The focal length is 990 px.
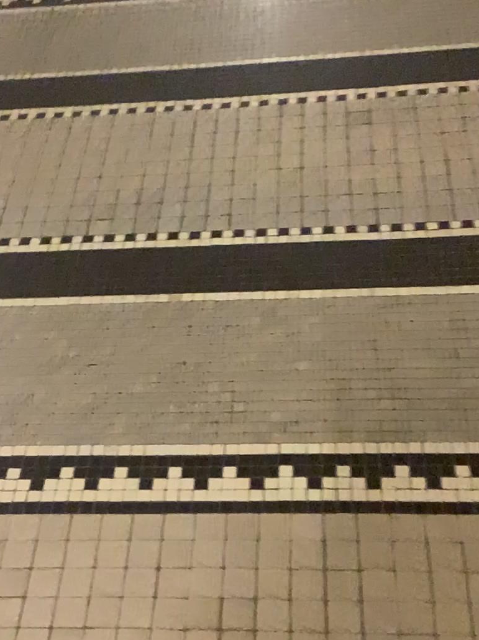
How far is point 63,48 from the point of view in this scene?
7.53ft

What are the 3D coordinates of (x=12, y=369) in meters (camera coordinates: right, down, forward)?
(-0.37, 0.08, 1.59)

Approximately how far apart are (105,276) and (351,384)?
50 cm

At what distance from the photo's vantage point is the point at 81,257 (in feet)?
5.81

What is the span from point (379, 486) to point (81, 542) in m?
0.42

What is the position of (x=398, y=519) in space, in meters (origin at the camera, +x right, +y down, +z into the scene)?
(0.21, 0.27, 1.34)

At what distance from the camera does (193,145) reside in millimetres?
1978

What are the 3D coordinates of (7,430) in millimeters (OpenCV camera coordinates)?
(-354, 169, 1492)

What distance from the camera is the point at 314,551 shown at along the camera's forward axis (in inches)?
51.6

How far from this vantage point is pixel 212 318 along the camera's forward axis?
1.64 meters

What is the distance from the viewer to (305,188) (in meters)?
1.86

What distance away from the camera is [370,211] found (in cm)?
180

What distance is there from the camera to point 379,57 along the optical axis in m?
2.16

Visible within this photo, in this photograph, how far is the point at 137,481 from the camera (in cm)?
141
